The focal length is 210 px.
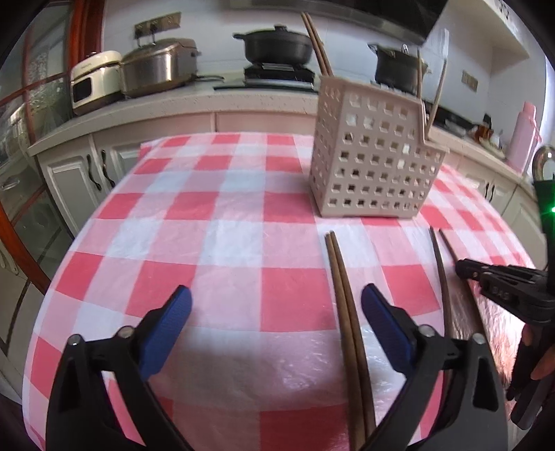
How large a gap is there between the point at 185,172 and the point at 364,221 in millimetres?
261

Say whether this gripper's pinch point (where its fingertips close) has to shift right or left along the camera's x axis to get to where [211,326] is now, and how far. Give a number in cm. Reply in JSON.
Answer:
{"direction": "left", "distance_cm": 4.7}

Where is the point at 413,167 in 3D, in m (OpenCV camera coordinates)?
(0.151, -0.068, 0.195)

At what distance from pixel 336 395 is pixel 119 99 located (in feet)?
3.40

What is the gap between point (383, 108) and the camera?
0.15m

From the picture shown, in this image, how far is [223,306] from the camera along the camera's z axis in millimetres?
152

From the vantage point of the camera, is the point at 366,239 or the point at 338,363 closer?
the point at 338,363

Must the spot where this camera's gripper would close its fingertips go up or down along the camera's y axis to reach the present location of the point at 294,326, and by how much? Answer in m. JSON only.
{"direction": "down", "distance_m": 0.036}

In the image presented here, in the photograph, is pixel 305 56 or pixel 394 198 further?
pixel 305 56

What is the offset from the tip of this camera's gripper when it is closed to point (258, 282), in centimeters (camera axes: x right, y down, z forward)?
(-1.5, 0.9, 4.0)

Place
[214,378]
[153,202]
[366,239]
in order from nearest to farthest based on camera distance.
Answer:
[214,378], [366,239], [153,202]

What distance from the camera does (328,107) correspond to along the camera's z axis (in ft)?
0.60

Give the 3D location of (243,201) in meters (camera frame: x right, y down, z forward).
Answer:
(-0.039, -0.032, 0.252)

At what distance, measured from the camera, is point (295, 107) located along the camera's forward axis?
39.5 centimetres

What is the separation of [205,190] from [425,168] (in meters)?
0.27

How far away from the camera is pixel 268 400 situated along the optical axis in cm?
10.3

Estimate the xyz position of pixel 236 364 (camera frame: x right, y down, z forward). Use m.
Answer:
(-0.027, 0.090, 0.120)

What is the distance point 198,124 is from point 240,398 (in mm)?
494

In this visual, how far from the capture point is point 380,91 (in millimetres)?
138

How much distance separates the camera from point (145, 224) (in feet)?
0.69

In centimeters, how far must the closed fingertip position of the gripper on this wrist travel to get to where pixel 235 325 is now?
4.7

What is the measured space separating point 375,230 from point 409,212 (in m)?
0.07

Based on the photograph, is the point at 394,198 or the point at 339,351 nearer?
the point at 339,351

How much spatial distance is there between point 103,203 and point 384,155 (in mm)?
364

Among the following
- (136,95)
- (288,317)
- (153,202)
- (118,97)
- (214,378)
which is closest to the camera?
(214,378)

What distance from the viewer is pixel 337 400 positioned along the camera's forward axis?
0.10 m

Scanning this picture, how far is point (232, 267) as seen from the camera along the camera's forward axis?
180mm
